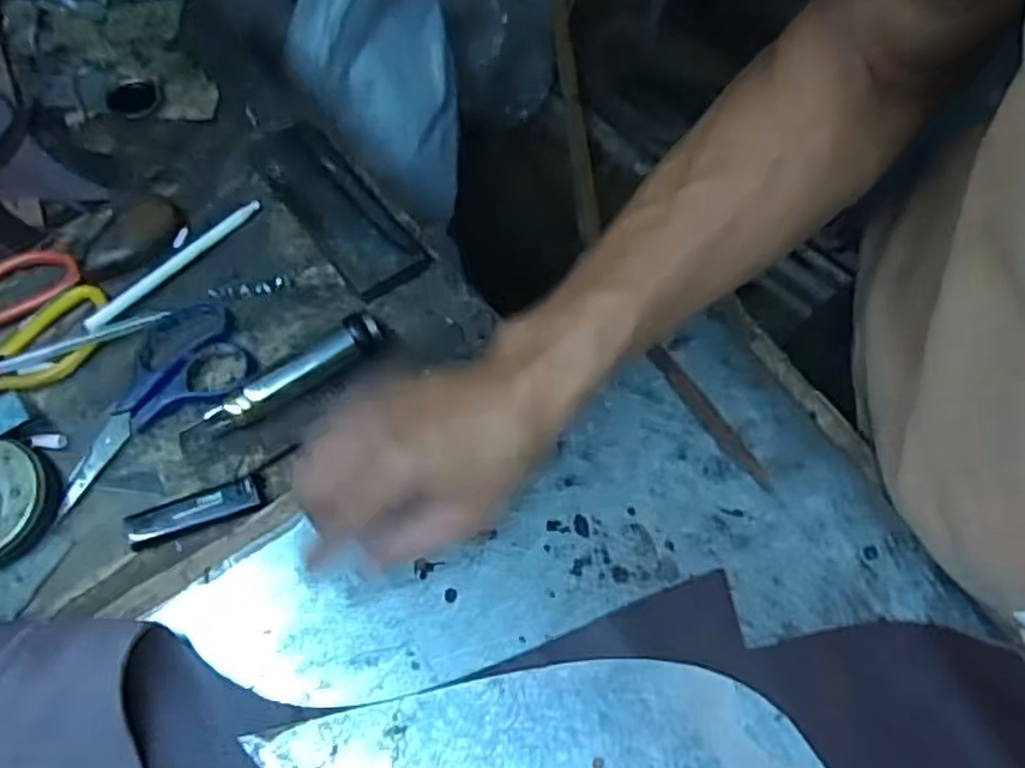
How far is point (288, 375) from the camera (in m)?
0.474
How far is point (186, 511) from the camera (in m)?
0.463
